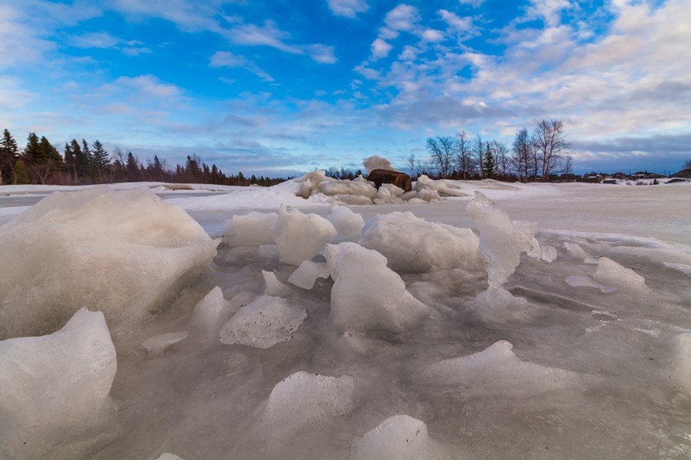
### Tell me how long the small ice shard at (500, 374) is, end to end. Roughly is fine. Answer in a sentence.
It's about 43 cm long.

